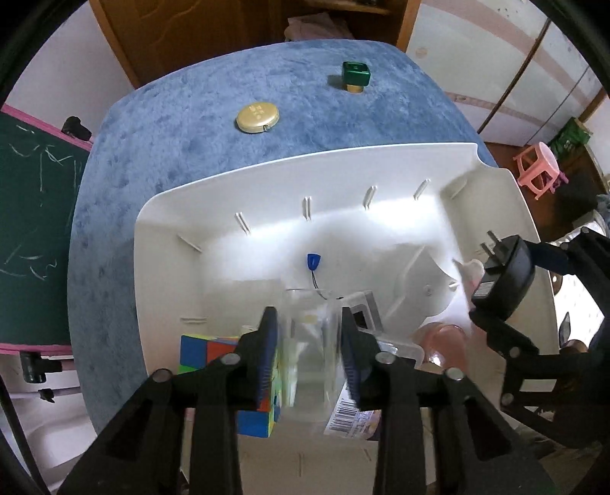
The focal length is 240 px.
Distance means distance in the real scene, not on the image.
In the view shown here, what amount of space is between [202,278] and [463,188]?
28.7 centimetres

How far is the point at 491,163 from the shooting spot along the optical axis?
251 mm

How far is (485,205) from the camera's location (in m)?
0.19

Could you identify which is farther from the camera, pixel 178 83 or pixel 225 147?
pixel 178 83

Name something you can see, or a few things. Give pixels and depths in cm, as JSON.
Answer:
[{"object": "blue tablecloth", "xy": [153, 133], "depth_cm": 26.4}]

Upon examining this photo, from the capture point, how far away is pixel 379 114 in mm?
267

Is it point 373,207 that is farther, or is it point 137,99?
point 137,99

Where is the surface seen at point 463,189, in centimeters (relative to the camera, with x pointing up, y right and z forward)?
(7.1, 17.3, 20.9)

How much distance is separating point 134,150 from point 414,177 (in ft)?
1.22

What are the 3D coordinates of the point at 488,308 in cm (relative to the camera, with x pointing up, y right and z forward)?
(-3.4, 11.6, 11.2)

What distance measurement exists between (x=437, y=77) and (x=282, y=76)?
83.5 centimetres

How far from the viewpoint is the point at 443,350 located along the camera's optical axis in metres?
0.17

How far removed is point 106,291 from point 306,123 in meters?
0.32

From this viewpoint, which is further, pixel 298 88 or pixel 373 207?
pixel 298 88

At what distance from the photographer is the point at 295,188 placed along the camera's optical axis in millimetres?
173

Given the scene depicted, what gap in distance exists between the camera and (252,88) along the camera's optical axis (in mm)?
283

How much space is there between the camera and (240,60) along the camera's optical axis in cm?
31.4

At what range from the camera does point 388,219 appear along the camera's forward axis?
223 mm
